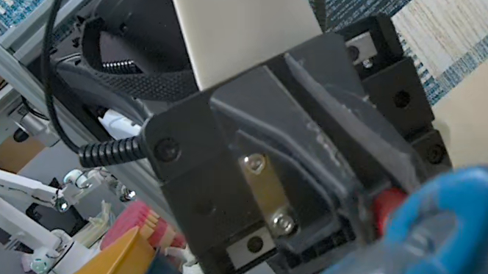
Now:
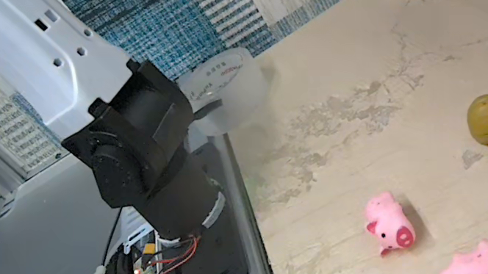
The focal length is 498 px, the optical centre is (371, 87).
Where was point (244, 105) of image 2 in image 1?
hidden
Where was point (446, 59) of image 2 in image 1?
out of view
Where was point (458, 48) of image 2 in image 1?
out of view
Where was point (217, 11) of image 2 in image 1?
hidden
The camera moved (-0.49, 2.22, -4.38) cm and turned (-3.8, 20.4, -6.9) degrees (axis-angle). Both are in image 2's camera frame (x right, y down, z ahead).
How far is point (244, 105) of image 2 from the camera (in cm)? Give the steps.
Same point in image 1: hidden, so can't triangulate
Estimated depth ≈ 57.5 cm
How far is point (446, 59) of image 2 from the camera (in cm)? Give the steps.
Same point in image 1: out of view, so can't triangulate
Estimated depth ≈ 50.4 cm
